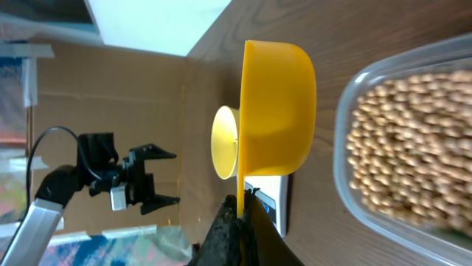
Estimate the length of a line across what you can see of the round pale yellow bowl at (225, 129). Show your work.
Actual span ~ 12.1 cm
Opposite edges: (223, 178), (226, 106)
Span in pixels = sqrt((226 - 223)**2 + (178 - 106)**2) = 72 px
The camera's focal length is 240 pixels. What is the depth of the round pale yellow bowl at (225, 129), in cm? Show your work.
Distance = focal length * actual span / span in pixels = 240 * 12.1 / 72 = 40.3 cm
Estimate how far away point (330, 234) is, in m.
0.287
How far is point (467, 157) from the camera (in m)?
0.137
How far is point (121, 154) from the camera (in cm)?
104.4
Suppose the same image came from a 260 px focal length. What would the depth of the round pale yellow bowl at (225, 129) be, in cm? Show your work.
Distance = focal length * actual span / span in pixels = 260 * 12.1 / 72 = 43.7 cm
